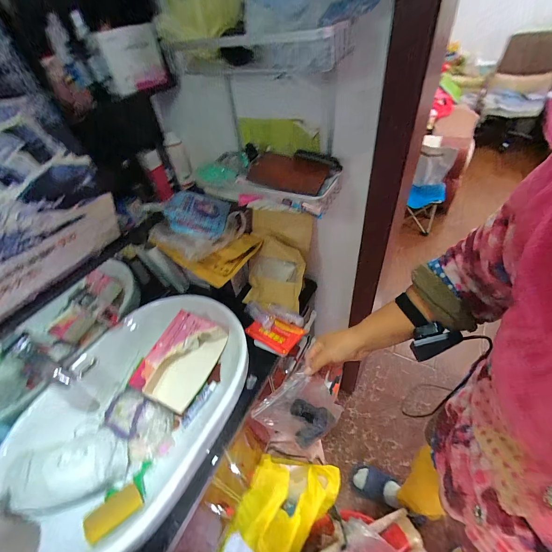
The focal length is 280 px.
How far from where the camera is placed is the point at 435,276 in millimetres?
422

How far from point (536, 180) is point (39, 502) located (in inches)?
35.49

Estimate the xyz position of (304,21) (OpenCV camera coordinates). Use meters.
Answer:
(0.038, -0.336, 0.372)

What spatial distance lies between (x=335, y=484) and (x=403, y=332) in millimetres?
759

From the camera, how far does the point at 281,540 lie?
0.83 meters

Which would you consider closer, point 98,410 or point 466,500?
point 466,500

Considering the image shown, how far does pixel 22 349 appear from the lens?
2.041 ft

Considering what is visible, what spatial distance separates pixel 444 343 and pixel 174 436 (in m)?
0.62

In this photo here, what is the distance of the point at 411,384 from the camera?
1.40 metres

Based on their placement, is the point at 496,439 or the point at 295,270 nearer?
the point at 496,439

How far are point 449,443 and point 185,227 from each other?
0.71 metres

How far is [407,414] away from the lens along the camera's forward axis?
1330 millimetres

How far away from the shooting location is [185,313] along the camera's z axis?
30.85 inches

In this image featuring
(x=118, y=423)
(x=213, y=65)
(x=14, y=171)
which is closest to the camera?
(x=14, y=171)

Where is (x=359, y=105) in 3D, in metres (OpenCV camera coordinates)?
(0.172, -0.349, 0.576)

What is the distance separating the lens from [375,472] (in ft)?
3.80

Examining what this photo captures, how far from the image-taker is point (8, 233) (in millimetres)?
471

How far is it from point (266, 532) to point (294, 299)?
0.70 m

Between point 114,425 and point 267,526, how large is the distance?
22.32 inches

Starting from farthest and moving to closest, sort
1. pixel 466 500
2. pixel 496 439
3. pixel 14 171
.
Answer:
pixel 14 171
pixel 466 500
pixel 496 439

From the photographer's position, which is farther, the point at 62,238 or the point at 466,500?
the point at 62,238

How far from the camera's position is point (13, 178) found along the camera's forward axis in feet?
1.47

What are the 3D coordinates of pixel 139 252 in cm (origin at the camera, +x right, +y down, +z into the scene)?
(-40.7, -6.9, 83.8)
